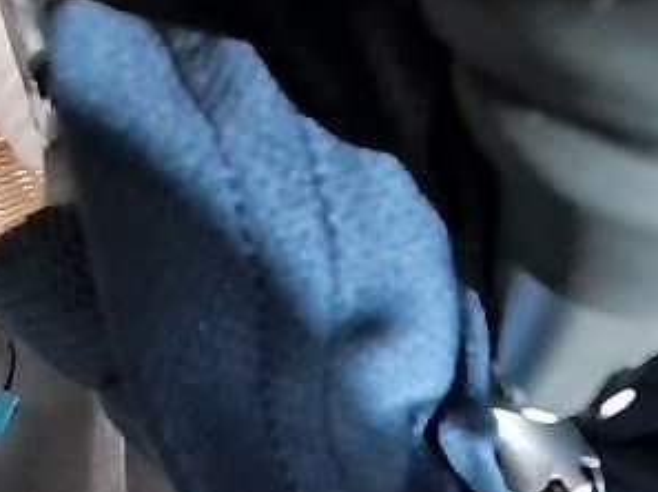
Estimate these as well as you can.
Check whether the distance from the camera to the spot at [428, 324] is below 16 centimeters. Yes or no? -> yes
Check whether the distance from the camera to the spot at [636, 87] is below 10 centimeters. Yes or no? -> yes
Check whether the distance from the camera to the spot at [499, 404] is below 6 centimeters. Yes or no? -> no
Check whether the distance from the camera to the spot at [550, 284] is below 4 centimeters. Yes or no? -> no
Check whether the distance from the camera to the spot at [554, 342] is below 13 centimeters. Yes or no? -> yes
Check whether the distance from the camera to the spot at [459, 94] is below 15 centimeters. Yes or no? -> yes
